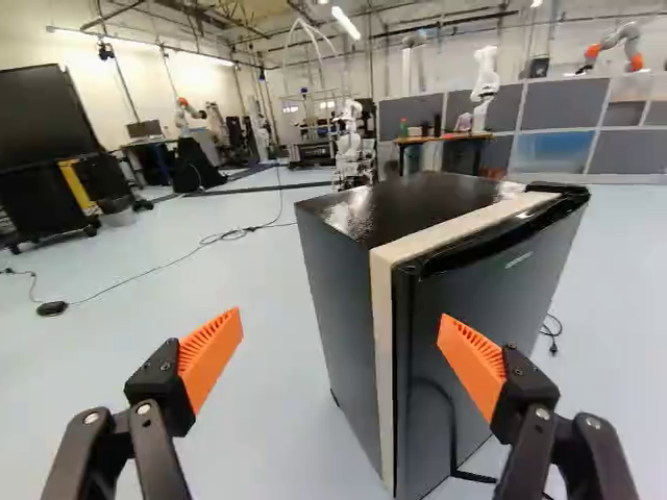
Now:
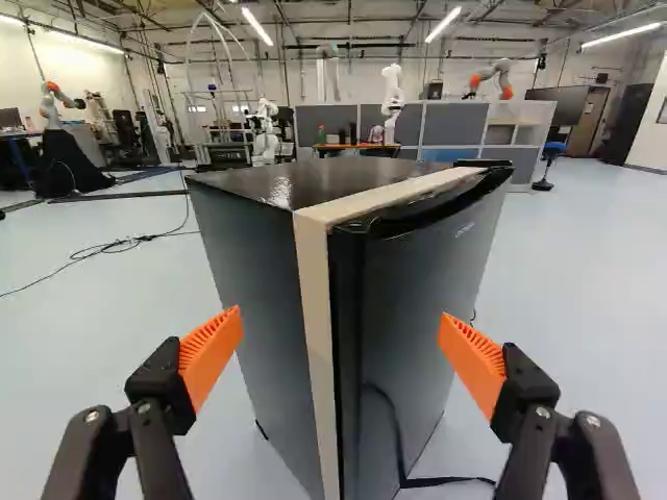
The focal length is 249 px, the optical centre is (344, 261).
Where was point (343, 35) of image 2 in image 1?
[433, 14]
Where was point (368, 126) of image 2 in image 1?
[456, 112]
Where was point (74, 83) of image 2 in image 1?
[197, 96]
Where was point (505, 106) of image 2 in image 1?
[632, 80]
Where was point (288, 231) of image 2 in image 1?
[365, 265]
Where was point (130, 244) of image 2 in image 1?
[240, 233]
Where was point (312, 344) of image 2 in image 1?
[378, 338]
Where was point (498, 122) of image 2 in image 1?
[622, 99]
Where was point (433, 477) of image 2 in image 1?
[483, 475]
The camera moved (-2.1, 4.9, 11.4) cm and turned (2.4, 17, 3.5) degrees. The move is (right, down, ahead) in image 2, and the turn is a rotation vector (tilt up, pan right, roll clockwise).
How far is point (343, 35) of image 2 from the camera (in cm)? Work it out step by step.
Same point in image 1: (433, 14)
Lens distortion: too large to triangulate
Depth: about 672.6 cm
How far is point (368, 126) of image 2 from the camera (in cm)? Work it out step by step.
Same point in image 1: (456, 112)
Lens distortion: small
With the camera's turn undone = (456, 112) rotated by (-2.4, -17, -3.5) degrees = (366, 133)
Parallax in y = 133 - 126 = 7 px, too small to triangulate
Depth: about 328.3 cm
